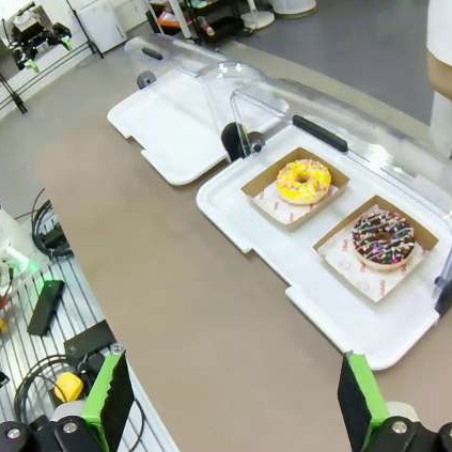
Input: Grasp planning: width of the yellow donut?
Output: roughly 0.091 meters
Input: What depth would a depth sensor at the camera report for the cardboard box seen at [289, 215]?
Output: Roughly 0.627 meters.
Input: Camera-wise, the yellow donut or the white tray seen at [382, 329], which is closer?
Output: The white tray is closer.
